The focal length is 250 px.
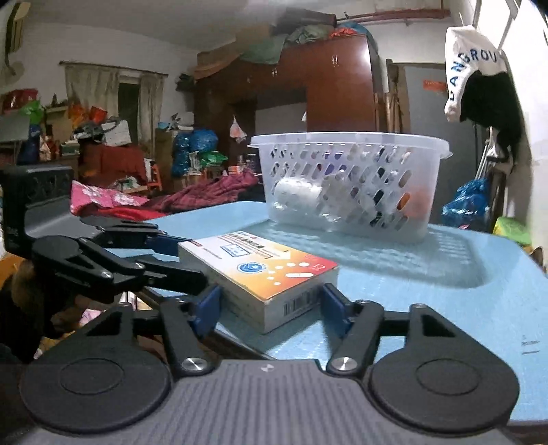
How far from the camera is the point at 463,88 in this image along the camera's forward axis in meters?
0.816

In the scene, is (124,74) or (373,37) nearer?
(373,37)

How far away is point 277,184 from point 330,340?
0.276m

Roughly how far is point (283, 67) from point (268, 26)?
29.55 inches

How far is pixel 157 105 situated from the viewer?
344.2 cm

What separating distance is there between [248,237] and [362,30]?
3133 mm

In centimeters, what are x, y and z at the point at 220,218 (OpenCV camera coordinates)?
(-8.6, -1.7, 42.5)

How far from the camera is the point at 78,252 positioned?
147 mm

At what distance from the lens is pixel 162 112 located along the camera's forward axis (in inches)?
138.54

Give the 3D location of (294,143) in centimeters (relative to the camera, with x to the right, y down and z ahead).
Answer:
(2.9, -11.0, 31.7)

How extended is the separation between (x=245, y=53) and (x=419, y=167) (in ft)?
11.300

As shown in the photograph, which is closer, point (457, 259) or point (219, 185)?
point (457, 259)

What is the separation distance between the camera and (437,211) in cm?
226.4

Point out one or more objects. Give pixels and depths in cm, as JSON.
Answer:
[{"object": "dark wardrobe", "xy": [325, 86], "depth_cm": 237.8}, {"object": "cluttered bed", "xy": [171, 198], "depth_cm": 142.8}, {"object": "blue table", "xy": [445, 307], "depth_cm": 14.6}]

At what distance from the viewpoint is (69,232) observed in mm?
176

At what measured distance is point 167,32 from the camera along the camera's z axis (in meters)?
2.913

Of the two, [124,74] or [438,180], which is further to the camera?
[124,74]

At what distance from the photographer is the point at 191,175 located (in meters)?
3.200
